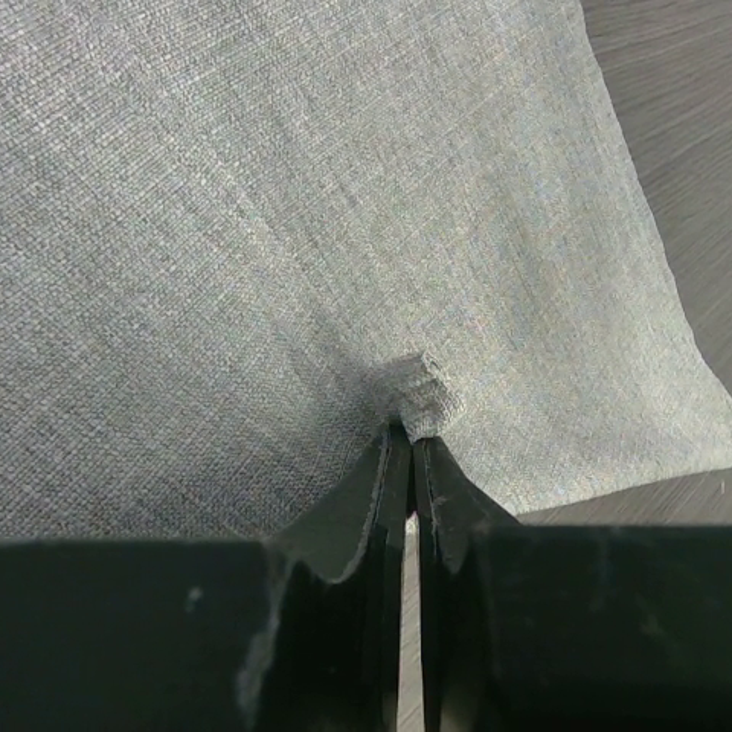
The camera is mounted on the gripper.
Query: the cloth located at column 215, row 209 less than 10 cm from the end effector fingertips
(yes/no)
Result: Yes.
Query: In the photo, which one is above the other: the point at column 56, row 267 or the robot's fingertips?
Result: The point at column 56, row 267.
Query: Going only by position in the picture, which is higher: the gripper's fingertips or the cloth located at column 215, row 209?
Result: The cloth located at column 215, row 209.
